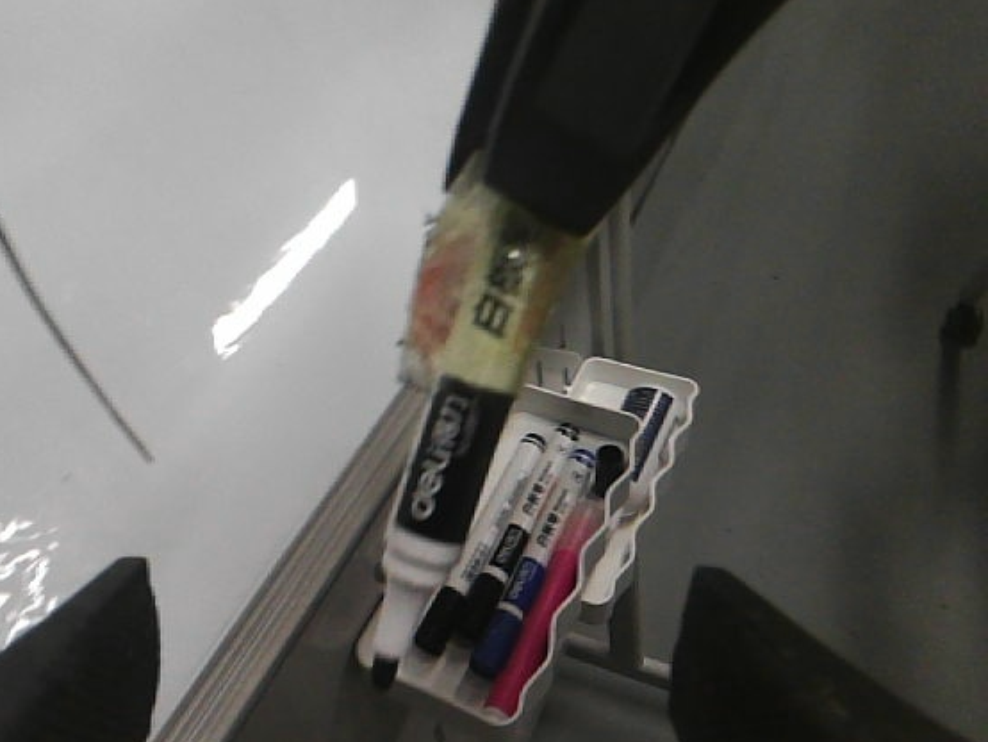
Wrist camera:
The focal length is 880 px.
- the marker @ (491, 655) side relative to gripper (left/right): right
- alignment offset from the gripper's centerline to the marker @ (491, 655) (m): right 0.04, then down 0.20
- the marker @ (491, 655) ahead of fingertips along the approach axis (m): 0.25
